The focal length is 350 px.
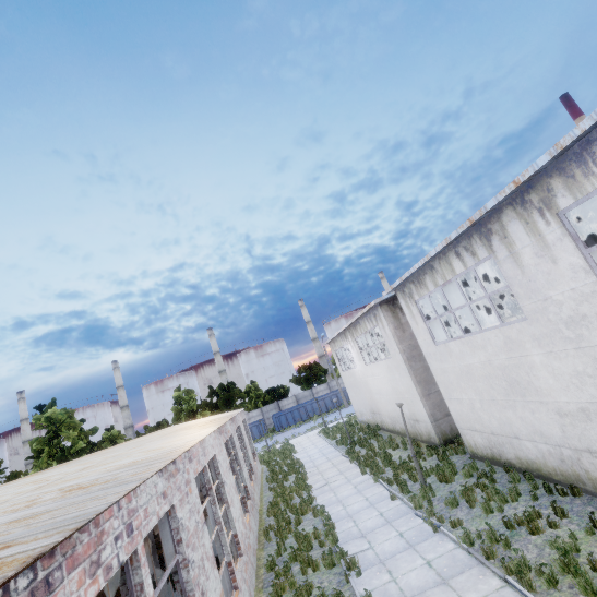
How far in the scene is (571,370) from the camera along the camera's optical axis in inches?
359

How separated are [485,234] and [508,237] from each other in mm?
815

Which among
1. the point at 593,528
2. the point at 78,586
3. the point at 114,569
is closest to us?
the point at 78,586

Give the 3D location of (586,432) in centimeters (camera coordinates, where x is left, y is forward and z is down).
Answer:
(-745, 936, 346)

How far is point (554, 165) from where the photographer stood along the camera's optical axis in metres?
7.64

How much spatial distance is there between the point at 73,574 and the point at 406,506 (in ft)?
41.8

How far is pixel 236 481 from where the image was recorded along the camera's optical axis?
52.0 ft

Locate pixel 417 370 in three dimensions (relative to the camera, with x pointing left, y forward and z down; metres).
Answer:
(-6.34, 19.00, 3.82)

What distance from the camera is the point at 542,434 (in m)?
10.9

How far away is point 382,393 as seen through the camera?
79.6 ft

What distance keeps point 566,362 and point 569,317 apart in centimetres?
134

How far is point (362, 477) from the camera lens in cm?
1819

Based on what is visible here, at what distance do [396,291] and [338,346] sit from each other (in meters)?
15.4

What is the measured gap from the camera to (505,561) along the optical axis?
343 inches

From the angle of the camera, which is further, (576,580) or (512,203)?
(512,203)

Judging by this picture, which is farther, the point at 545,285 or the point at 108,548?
the point at 545,285

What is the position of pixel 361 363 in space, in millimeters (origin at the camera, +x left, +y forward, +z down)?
(-4745, 26678, 4894)

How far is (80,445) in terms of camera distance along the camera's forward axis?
30.8 metres

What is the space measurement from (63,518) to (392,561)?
32.3ft

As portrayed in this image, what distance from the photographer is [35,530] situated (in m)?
3.53

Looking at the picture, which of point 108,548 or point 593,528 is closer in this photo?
point 108,548

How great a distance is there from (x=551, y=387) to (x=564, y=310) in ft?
8.41

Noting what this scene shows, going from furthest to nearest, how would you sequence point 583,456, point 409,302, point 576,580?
point 409,302, point 583,456, point 576,580
